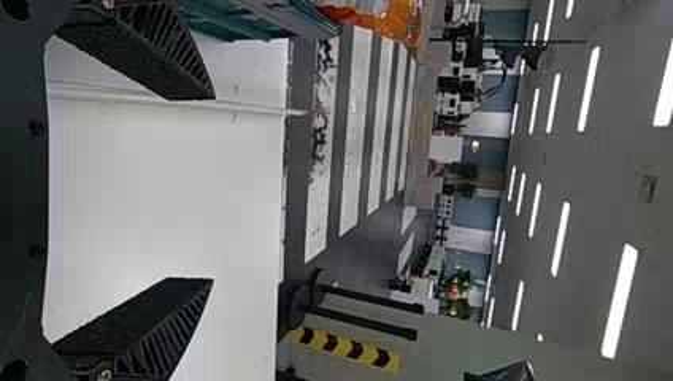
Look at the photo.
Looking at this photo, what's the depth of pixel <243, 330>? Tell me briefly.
In this image, the depth of pixel <243, 330> is roughly 0.567 m.
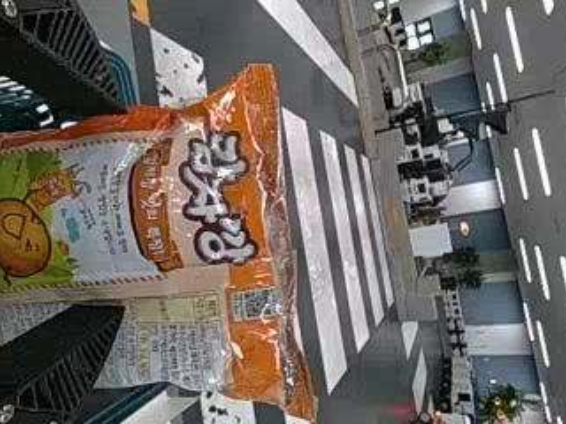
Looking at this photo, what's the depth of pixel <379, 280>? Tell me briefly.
In this image, the depth of pixel <379, 280> is roughly 5.227 m.
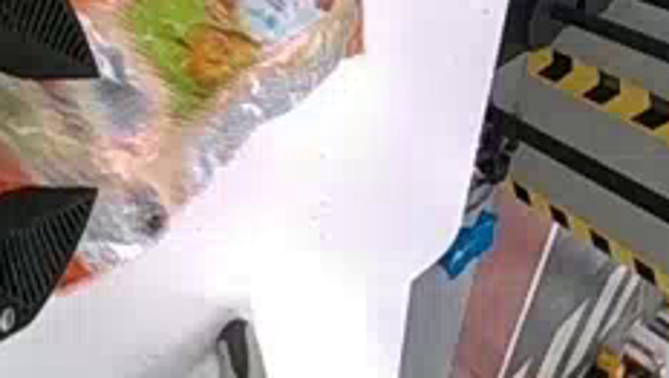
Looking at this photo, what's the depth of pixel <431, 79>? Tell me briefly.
In this image, the depth of pixel <431, 79> is roughly 0.519 m.
